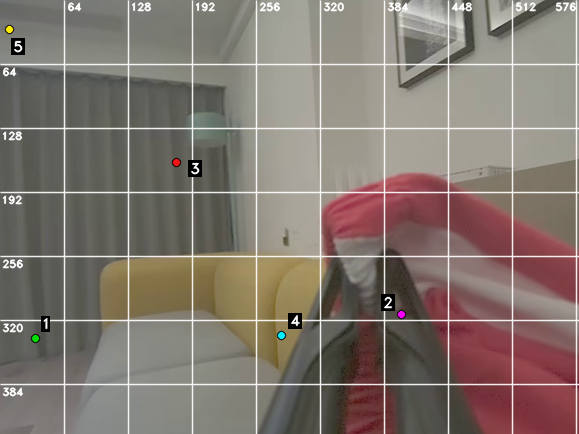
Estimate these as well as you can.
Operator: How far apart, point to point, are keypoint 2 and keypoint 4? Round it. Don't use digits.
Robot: One hundred forty-seven centimetres
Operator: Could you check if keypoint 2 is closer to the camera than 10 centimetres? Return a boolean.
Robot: True
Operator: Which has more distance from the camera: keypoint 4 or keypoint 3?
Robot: Keypoint 3
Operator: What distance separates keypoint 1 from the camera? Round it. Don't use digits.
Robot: Three hundred twenty-nine centimetres
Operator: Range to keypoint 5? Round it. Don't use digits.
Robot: Three hundred thirty-two centimetres
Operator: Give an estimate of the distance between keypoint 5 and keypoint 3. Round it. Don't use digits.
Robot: One hundred forty-four centimetres
